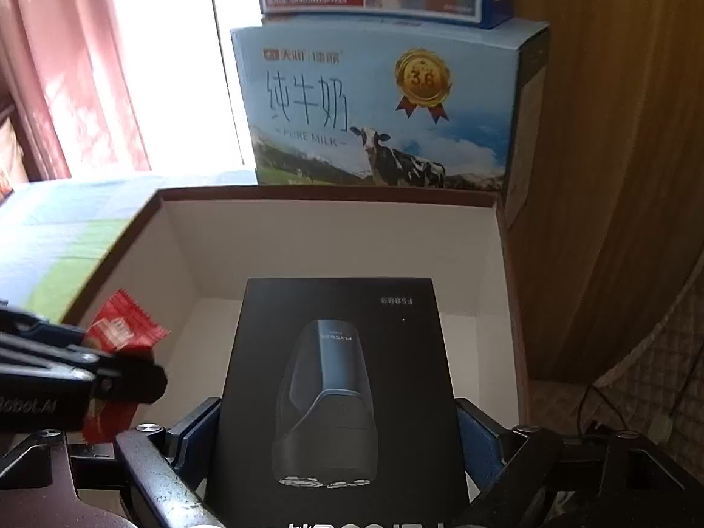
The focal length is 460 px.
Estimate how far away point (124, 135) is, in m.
1.39
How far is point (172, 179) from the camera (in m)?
0.56
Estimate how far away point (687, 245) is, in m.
0.55
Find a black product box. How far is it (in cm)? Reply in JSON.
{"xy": [339, 434], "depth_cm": 12.1}
